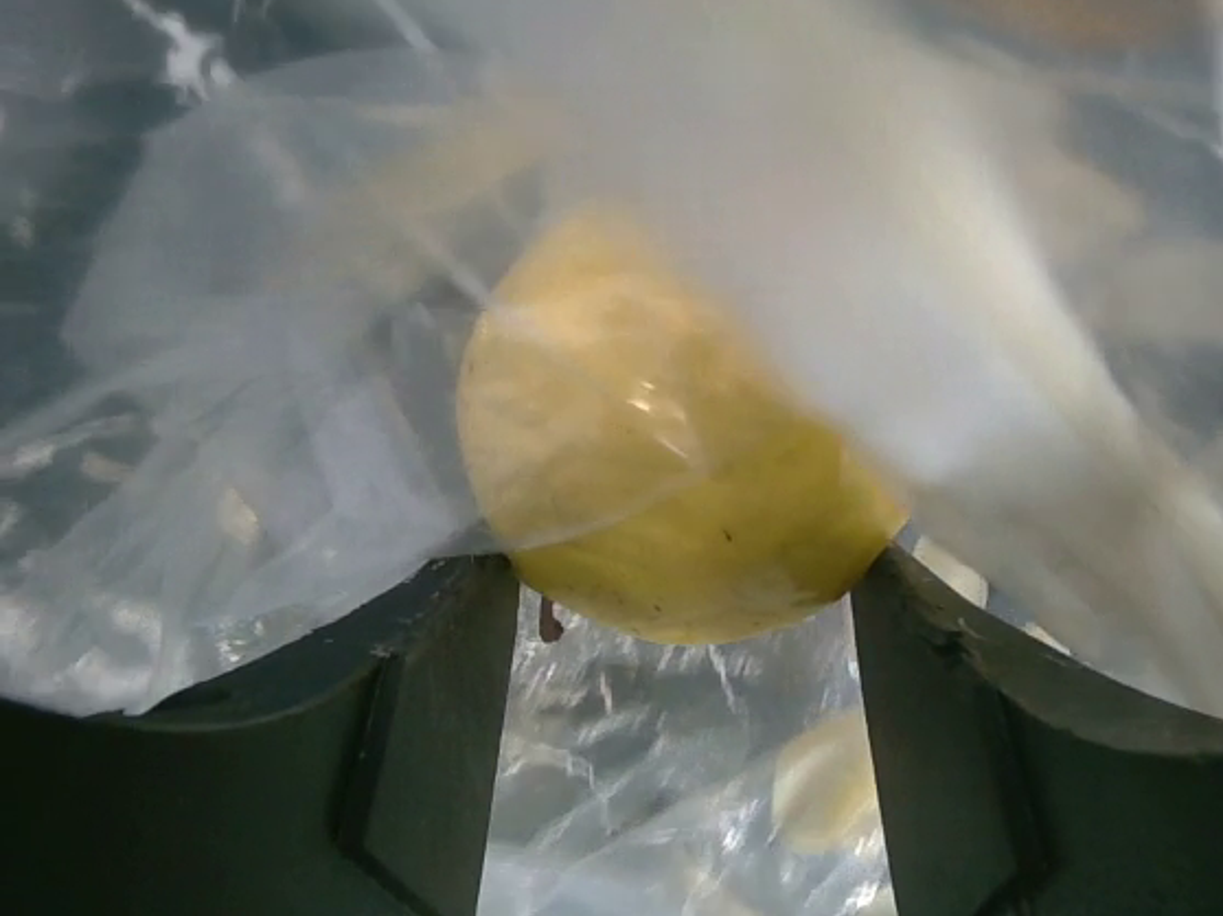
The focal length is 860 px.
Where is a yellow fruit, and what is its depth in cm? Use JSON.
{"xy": [660, 489], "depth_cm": 11.0}
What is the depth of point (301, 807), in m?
0.07
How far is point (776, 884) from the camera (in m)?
0.23
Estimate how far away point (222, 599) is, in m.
0.18
